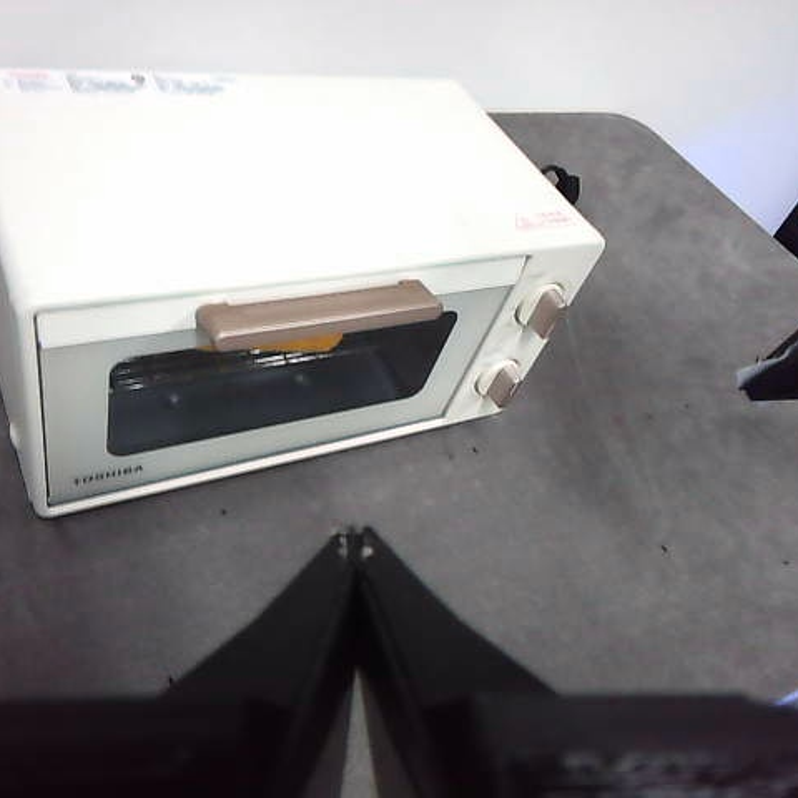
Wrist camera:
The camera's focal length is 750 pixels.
Query: How far does the handle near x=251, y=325 sit from the gripper fingertips (cm)?
Result: 26.1
